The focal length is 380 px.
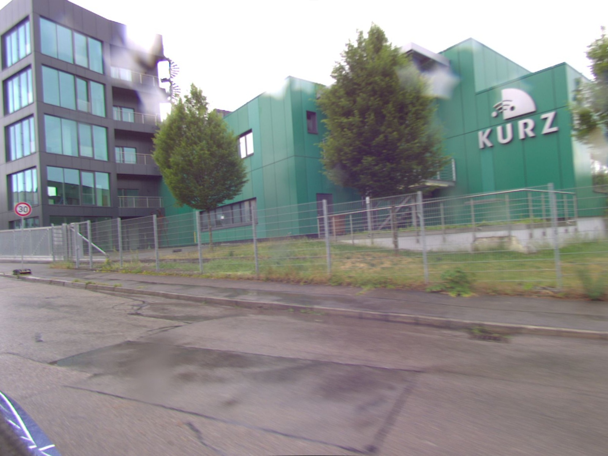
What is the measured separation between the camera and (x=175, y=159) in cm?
1726

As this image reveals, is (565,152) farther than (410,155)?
Yes

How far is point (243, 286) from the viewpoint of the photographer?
403 inches

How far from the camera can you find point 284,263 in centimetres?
1257

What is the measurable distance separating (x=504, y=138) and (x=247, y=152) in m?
14.1

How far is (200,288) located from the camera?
12.5 m

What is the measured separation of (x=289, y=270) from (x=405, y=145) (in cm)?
514

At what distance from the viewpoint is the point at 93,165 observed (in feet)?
114

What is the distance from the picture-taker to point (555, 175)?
14.1 metres

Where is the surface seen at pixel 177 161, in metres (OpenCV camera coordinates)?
(-5.69, -2.92, 17.32)

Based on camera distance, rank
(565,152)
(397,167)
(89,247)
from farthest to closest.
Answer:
(89,247)
(565,152)
(397,167)

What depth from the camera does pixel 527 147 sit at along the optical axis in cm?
1480

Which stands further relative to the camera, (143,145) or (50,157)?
(143,145)

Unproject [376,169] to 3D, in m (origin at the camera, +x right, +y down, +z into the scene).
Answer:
(2.07, -1.62, 10.70)

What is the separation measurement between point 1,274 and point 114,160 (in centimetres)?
2143

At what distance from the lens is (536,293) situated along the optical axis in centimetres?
723

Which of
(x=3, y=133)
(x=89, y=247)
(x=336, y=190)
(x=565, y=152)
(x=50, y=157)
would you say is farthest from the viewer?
(x=3, y=133)

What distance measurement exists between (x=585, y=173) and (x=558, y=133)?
203 centimetres

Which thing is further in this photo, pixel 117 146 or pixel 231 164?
pixel 117 146

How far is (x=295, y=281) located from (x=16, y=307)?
6.56 m

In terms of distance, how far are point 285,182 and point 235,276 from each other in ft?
30.1

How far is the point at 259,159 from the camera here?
2182 cm

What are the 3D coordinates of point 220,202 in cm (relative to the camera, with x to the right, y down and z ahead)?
(-408, -121, 1871)
